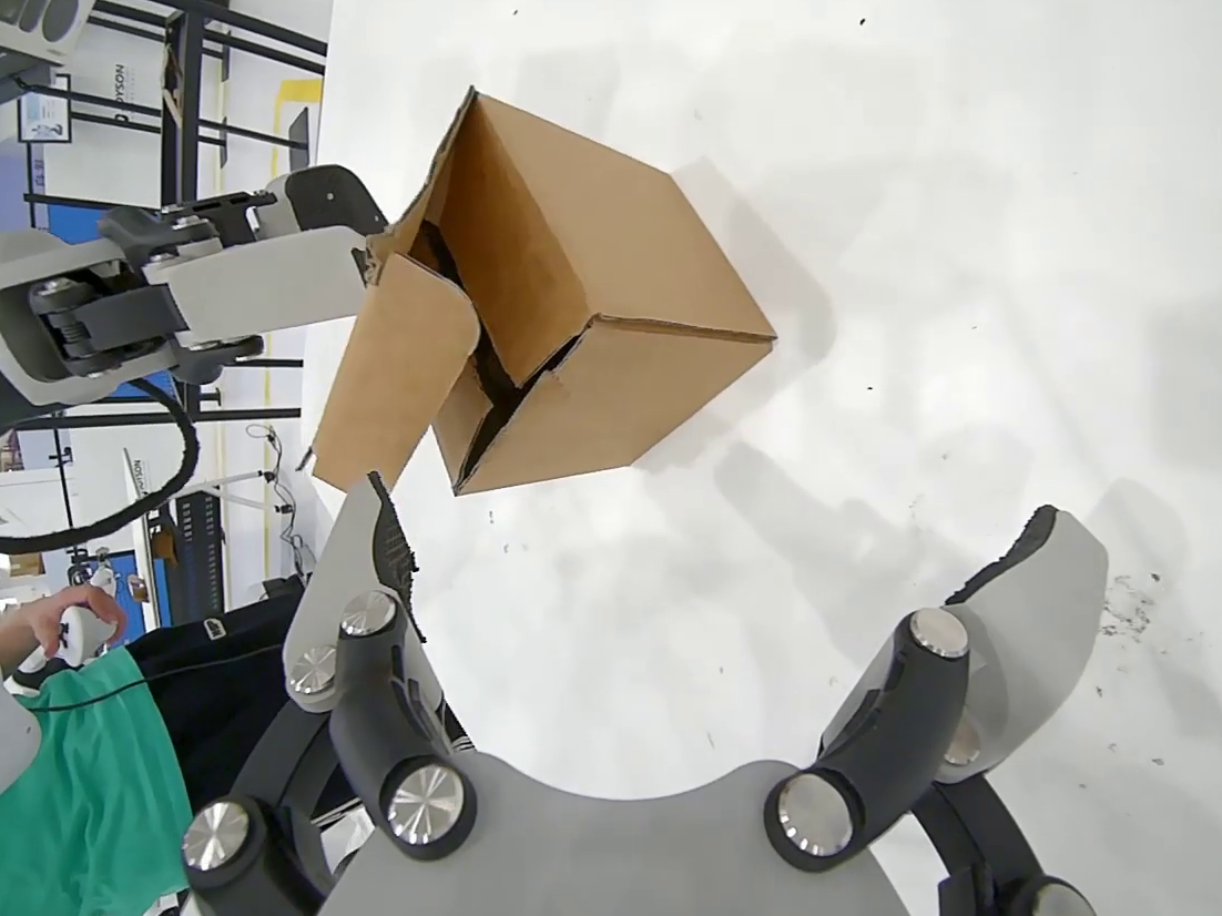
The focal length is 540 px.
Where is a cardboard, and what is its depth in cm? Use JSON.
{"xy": [551, 311], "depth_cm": 12.7}
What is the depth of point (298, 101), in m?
2.21
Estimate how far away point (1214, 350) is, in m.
0.10
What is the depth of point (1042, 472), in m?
0.13
